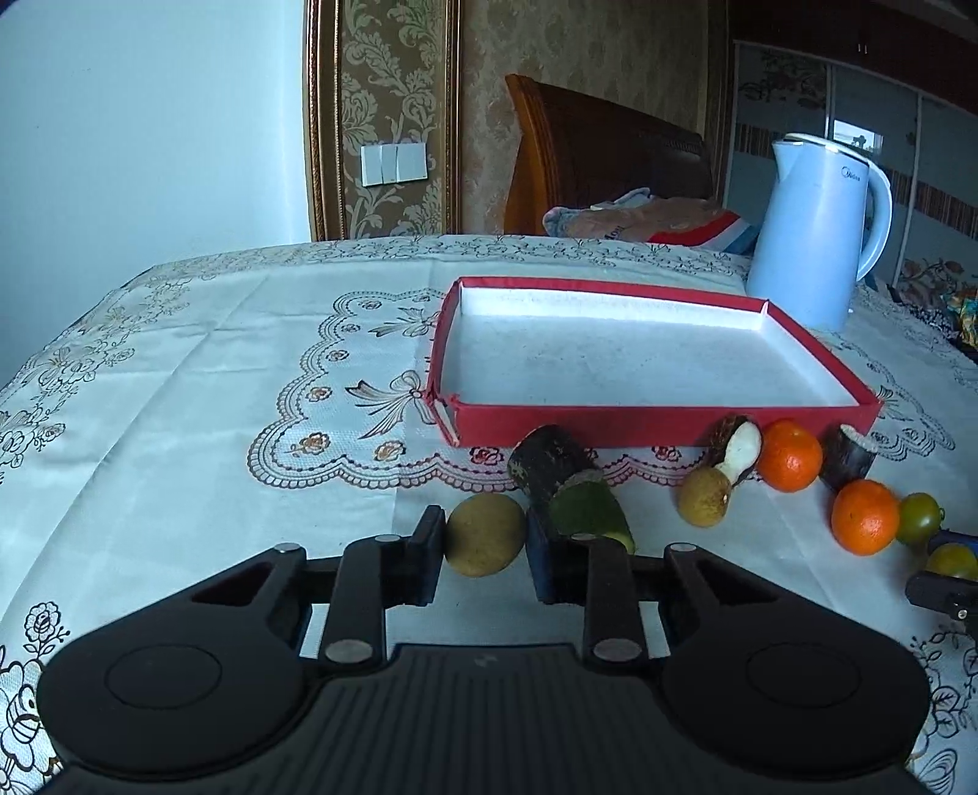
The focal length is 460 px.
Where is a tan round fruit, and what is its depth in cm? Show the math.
Location: (487, 525)
Opposite edges: (485, 493), (485, 575)
Apparent size = 575 − 493 = 82 px
Physical size ≈ 2.6 cm
Distance from the camera = focal length × physical size ÷ apparent size = 460 × 2.6 ÷ 82 = 14.6 cm
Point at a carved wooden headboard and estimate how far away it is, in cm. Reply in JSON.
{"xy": [585, 150], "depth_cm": 129.3}
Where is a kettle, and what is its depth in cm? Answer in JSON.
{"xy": [810, 255], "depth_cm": 41.7}
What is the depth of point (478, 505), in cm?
14.2
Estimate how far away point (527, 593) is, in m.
0.175
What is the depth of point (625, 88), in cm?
150.9
